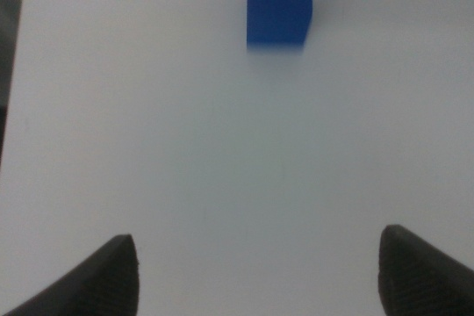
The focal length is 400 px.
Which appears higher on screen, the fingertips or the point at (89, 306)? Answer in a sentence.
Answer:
In the photo, the fingertips appear higher than the point at (89, 306).
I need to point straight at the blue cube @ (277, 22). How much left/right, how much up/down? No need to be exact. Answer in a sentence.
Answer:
Move the gripper 18 millimetres to the right and 55 millimetres up.
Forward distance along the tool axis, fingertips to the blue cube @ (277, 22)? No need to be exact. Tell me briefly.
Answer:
About 225 millimetres, forward only.
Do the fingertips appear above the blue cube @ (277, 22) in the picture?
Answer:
No.
